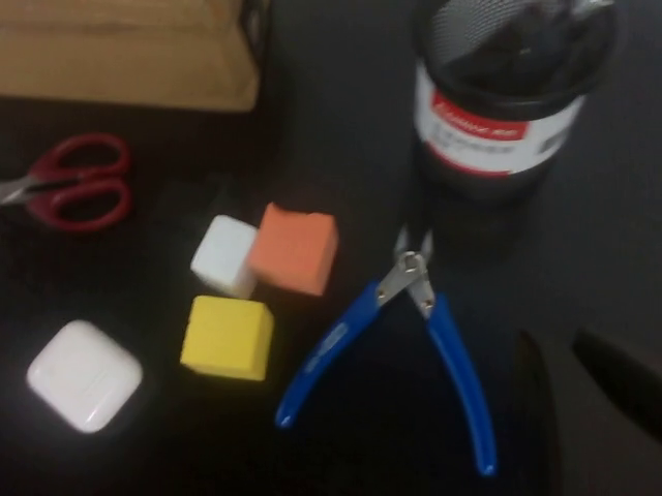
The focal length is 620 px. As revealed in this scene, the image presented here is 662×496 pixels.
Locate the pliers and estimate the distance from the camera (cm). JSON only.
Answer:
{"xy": [448, 338], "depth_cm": 31.7}

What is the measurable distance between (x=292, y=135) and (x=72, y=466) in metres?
0.22

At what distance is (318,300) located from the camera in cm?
34.0

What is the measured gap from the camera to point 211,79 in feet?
1.18

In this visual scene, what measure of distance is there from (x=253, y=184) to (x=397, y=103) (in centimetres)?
10.2

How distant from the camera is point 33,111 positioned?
0.41 metres

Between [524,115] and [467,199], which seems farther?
[467,199]

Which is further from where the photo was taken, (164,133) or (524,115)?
(164,133)

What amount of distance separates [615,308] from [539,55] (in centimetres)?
13.5

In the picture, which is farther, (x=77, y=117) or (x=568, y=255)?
(x=77, y=117)

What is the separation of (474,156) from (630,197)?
101mm

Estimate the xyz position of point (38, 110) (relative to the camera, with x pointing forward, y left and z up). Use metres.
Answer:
(0.406, 0.183, 0.094)

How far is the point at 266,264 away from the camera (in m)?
0.32

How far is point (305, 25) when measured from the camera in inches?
16.35

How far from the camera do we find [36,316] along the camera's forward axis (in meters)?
0.35

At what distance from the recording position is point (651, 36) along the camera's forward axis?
0.39 meters

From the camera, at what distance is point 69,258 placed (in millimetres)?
363

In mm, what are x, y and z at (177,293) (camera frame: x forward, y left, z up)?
(348, 81, -22)
